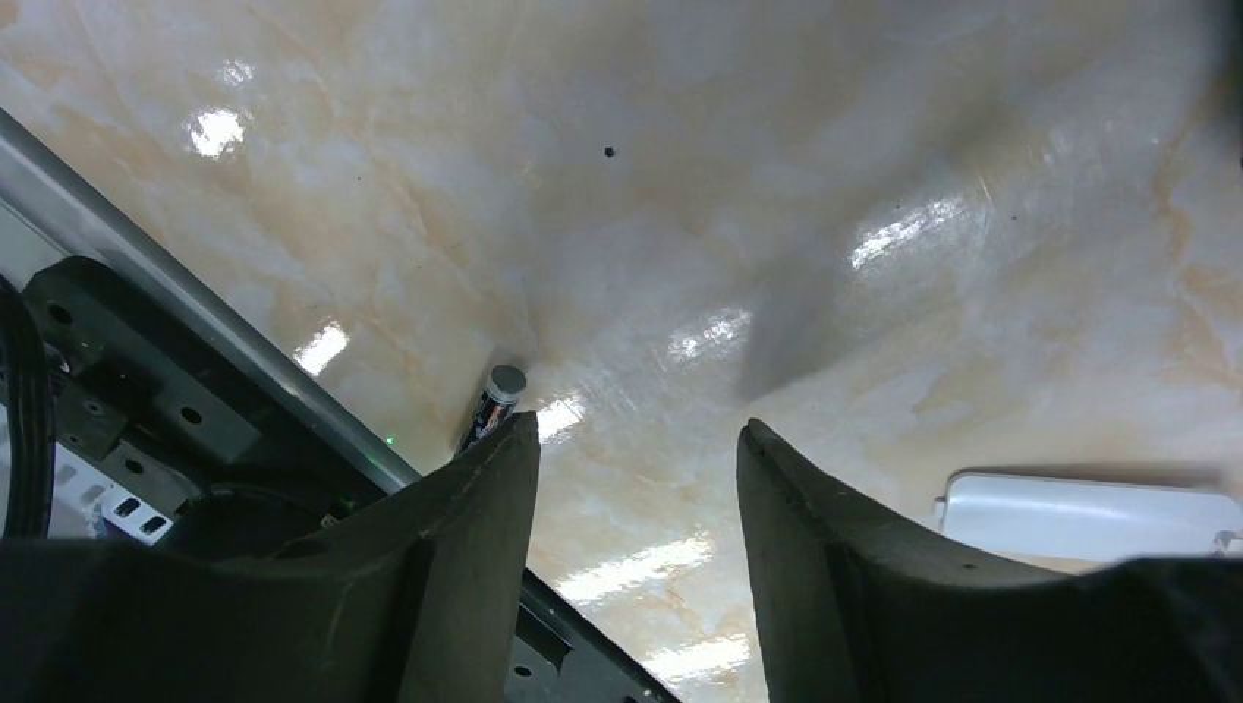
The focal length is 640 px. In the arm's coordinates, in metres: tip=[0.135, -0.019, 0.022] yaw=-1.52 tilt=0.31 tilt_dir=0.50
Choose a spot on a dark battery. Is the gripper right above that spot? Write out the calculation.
Dark battery: at (506, 380)
Going straight down, the gripper lands at: (640, 394)
Error right in the image ≈ -0.035 m
Error up in the image ≈ 0.002 m
Image right, in the arm's axes = (cos(yaw), sin(yaw)) = (cos(-1.52), sin(-1.52)) = (0.051, -0.999)
Image up, in the arm's axes = (-sin(yaw), cos(yaw)) = (0.999, 0.051)
Move = error right × image right + error up × image up = -0.035 × (0.051, -0.999) + 0.002 × (0.999, 0.051) = (0.000, 0.035) m
Goal = tip + move = (0.135, -0.019) + (0.000, 0.035) = (0.135, 0.016) m
Distance to move = √(0.000² + 0.035²) = 0.035 m
Lined up (within 0.02 m)? 0.035 ≥ 0.02, so no
